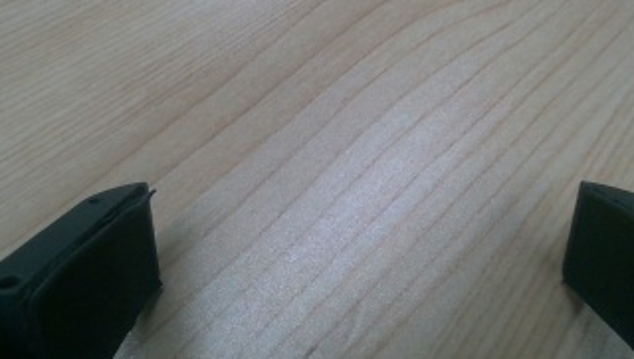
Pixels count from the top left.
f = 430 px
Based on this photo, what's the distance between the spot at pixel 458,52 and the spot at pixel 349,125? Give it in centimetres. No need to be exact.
Straight line: 4 centimetres.
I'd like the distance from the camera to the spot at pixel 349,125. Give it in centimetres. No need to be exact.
Looks like 11 centimetres.
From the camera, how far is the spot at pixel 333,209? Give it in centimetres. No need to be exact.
Its depth is about 10 centimetres.
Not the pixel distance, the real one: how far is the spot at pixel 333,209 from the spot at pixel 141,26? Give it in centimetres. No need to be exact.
8 centimetres or so.
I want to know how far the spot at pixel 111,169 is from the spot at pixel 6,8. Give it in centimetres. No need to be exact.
Roughly 7 centimetres in a straight line.
